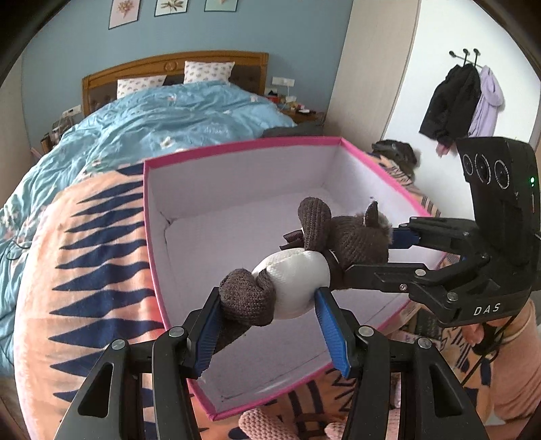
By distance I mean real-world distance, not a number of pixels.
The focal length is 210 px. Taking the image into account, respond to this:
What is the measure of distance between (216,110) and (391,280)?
1377 mm

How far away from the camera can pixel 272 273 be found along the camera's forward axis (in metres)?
0.107

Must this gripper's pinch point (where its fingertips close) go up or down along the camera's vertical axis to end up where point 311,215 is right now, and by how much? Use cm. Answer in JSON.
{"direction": "up", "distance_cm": 5.0}

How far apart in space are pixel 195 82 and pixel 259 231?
1613mm

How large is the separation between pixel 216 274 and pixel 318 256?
14.8cm

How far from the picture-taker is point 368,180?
27.5 cm

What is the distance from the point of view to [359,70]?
142.5cm

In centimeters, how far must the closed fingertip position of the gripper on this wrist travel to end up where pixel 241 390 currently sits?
10.9

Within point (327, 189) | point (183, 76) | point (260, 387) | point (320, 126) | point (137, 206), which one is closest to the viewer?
point (260, 387)

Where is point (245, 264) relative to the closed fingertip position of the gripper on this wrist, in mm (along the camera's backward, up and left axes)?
(-117, 5, 32)

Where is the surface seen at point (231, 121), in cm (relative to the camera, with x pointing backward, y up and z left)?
(-92.5, 59.9, 20.7)

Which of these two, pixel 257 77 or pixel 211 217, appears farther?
pixel 257 77

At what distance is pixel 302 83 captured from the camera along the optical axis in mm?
1742

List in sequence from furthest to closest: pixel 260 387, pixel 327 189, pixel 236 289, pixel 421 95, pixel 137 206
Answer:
pixel 421 95 → pixel 327 189 → pixel 137 206 → pixel 260 387 → pixel 236 289

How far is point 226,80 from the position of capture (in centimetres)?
131.3

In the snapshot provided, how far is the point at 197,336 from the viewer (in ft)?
0.234

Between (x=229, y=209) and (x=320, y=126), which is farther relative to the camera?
(x=320, y=126)

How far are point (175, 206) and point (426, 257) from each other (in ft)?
1.094

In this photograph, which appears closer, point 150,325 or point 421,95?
point 150,325

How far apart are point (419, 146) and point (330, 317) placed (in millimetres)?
1796

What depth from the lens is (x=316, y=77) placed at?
171.3 centimetres

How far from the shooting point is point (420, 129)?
113.8 centimetres

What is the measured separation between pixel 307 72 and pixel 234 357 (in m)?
2.401

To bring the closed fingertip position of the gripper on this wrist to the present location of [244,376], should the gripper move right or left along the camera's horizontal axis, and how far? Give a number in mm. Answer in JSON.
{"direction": "left", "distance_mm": 25}

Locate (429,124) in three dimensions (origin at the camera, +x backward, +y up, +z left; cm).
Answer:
(-100.4, 81.7, -112.4)

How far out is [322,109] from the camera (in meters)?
2.052

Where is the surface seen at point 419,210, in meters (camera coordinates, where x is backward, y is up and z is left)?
(-0.215, 0.036, -0.186)
